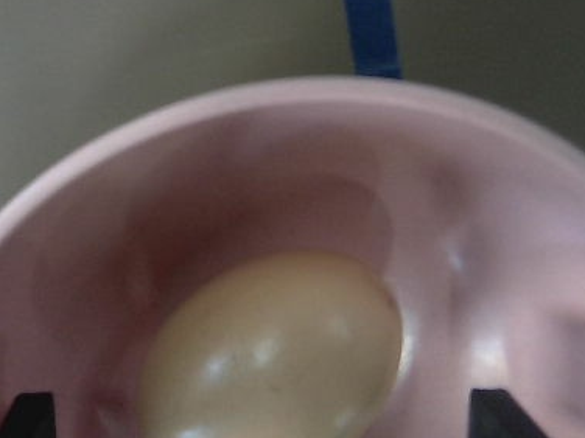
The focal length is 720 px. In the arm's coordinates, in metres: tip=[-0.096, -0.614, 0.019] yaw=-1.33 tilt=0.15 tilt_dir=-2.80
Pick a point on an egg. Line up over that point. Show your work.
Egg: at (271, 370)
Spot straight below the gripper: (257, 412)
Offset right in the picture ≈ 0.000 m
Offset up in the picture ≈ 0.023 m
Picture right, in the arm's axes = (cos(yaw), sin(yaw)) = (cos(-1.33), sin(-1.33)) = (0.238, -0.971)
Picture up, in the arm's axes = (-sin(yaw), cos(yaw)) = (0.971, 0.238)
Move = offset right × picture right + offset up × picture up = 0.000 × (0.238, -0.971) + 0.023 × (0.971, 0.238) = (0.022, 0.005) m
New position = tip + move = (-0.096, -0.614) + (0.022, 0.005) = (-0.074, -0.609) m
Length of the move = √(0.022² + 0.005²) = 0.023 m
Lined up to begin with (within 0.02 m)? 0.023 ≥ 0.02, so no
